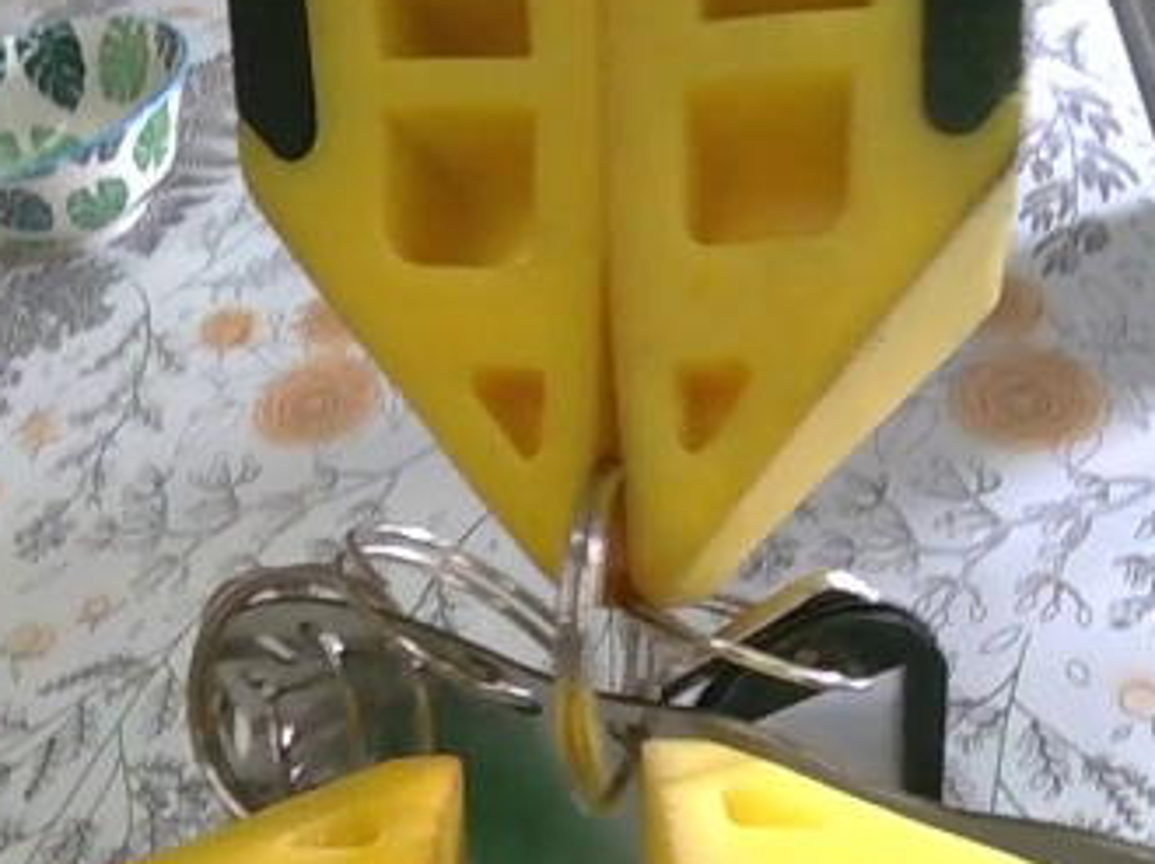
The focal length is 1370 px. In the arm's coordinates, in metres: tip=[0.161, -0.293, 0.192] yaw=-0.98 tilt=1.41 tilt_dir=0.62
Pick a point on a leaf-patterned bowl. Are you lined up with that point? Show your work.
Leaf-patterned bowl: at (36, 176)
Going straight down, the gripper lands at: (552, 815)
Offset right in the picture ~ -0.191 m
Offset up in the picture ~ 0.340 m
Picture right, in the arm's axes = (cos(yaw), sin(yaw)) = (cos(-0.98), sin(-0.98)) = (0.557, -0.830)
Picture up, in the arm's axes = (-sin(yaw), cos(yaw)) = (0.830, 0.557)
Move = offset right * picture right + offset up * picture up = -0.191 * (0.557, -0.830) + 0.340 * (0.830, 0.557) = (0.176, 0.348) m
Goal = tip + move = (0.161, -0.293) + (0.176, 0.348) = (0.337, 0.055) m
Distance to move = sqrt(0.176**2 + 0.348**2) = 0.390 m
Lined up (within 0.02 m)? 0.390 >= 0.02, so no
